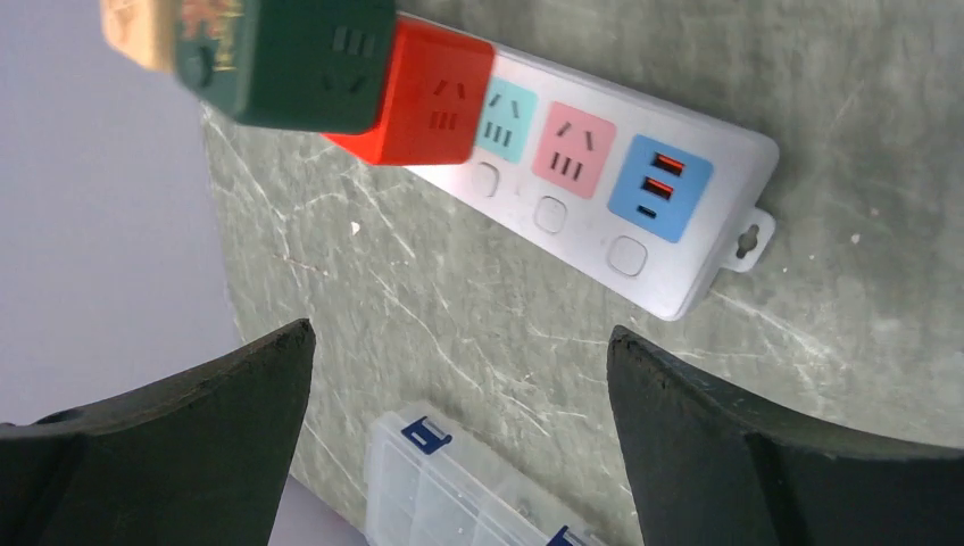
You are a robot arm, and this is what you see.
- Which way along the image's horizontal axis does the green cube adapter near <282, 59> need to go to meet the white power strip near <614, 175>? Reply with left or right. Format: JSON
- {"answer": "right"}
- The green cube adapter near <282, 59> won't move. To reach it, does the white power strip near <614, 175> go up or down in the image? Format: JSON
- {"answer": "up"}
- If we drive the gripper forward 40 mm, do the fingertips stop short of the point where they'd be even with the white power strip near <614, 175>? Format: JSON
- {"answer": true}
